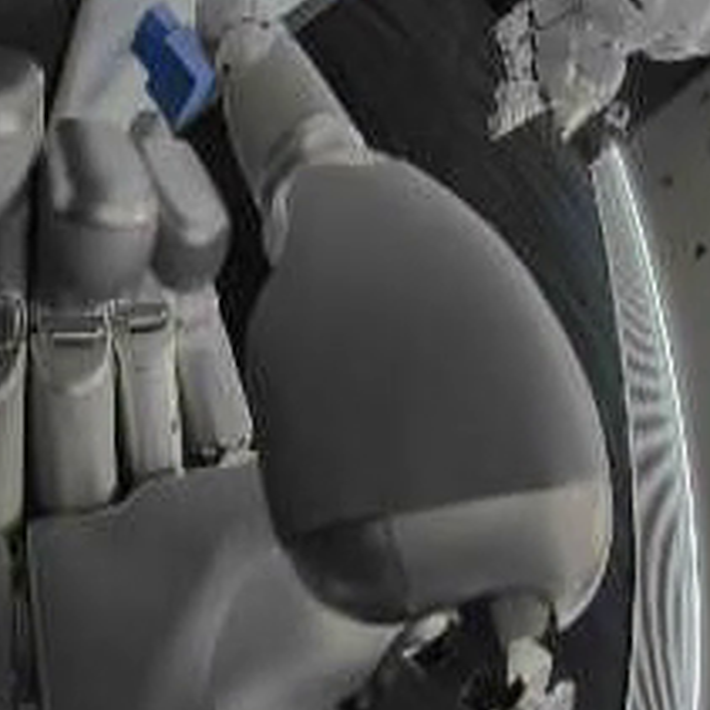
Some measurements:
1. Which object has the greater depth, pixel [344, 18] or pixel [647, 143]?
Pixel [647, 143] is deeper.
2. camera to pixel [664, 146] distance pls
In meters, please.
Roughly 2.42 meters.
3. Which is the more faraway one, pixel [418, 31] or pixel [85, 21]?
My answer is pixel [418, 31].
4. Based on this photo, what's the distance between pixel [418, 31] and pixel [85, 21]? In meters, please.
Straight line: 1.68 meters.
5. From this vantage point, how far off is pixel [459, 48]? In meters, please.
Approximately 1.70 meters.
6. Range to pixel [634, 196]? In meters, please.
The camera is 2.50 meters from pixel [634, 196].
